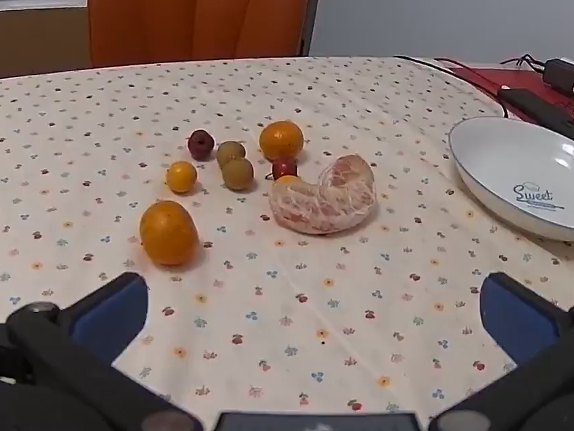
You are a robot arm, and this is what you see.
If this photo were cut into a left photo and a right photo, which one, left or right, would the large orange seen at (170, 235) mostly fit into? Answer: Left.
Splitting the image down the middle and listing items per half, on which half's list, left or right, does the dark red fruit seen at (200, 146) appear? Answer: Left.
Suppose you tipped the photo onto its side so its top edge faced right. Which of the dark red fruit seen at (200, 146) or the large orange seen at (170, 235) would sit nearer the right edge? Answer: The dark red fruit.
